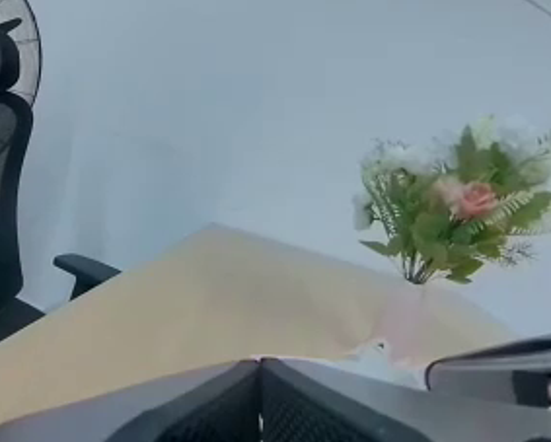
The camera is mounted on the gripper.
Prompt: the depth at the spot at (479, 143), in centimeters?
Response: 27.2 cm

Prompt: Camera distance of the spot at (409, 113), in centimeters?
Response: 100.0 cm

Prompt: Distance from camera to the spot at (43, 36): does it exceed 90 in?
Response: no

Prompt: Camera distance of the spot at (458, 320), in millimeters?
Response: 682 mm

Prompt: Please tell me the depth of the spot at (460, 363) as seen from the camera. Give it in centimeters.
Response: 14.0 cm

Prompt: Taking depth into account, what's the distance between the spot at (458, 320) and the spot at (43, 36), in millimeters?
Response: 1915 mm

